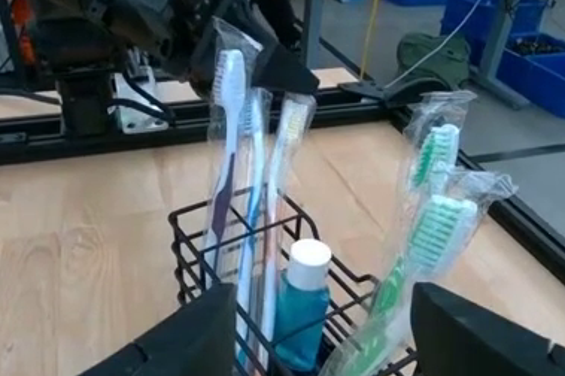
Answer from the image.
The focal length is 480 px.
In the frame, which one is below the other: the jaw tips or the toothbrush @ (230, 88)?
the jaw tips
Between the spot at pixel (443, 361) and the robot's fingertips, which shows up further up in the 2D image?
the robot's fingertips
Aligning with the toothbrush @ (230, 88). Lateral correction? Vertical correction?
left by 0.035 m, up by 0.031 m
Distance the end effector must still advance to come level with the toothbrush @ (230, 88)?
around 0.165 m
